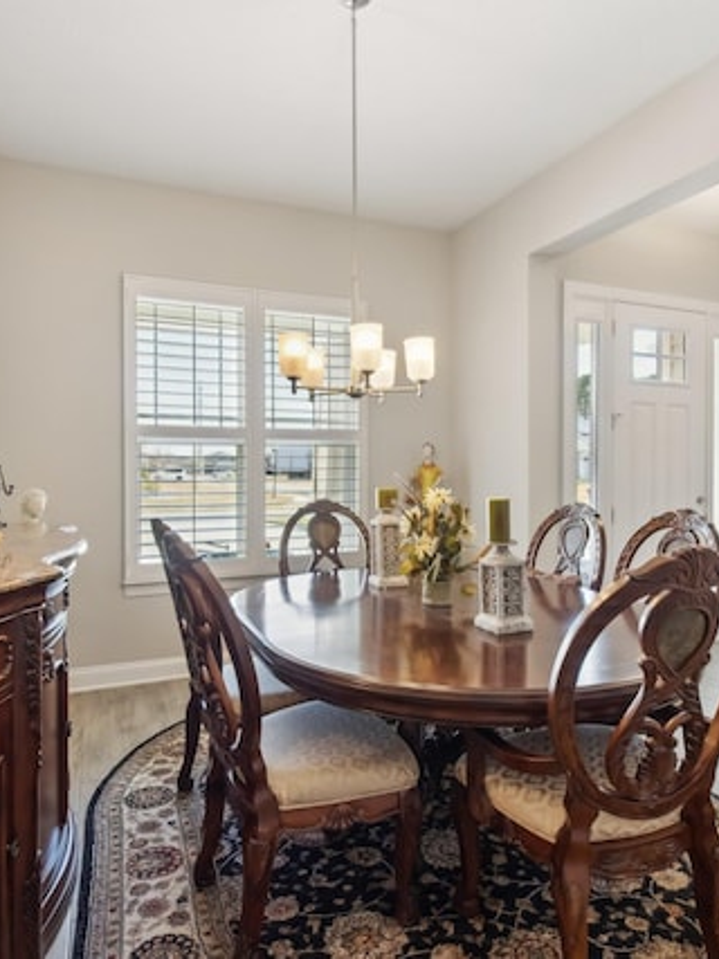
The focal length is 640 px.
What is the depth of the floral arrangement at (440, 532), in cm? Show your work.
Edges: (437, 484), (438, 581)
Actual size ~ 32.9 cm
Apparent size = sqrt((438 - 437)**2 + (581 - 484)**2) = 97 px
Distance from the camera = focal length * actual size / apparent size = 640 * 32.9 / 97 = 217.1 cm
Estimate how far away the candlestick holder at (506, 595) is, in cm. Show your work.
Edges: (497, 545), (503, 636)
Actual size ~ 27.2 cm
Apparent size = sqrt((503 - 497)**2 + (636 - 545)**2) = 91 px
Distance from the camera = focal length * actual size / apparent size = 640 * 27.2 / 91 = 191.3 cm
